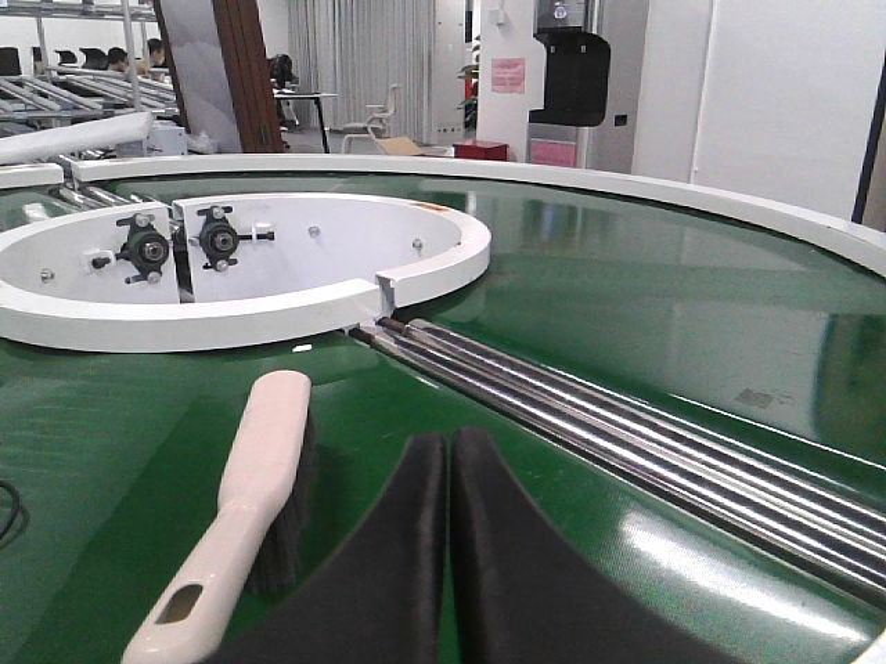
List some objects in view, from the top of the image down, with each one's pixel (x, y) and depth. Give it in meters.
black valve knob: [218, 240]; 1.097 m
silver metal rod: [733, 461]; 0.463 m
silver metal rod: [832, 555]; 0.374 m

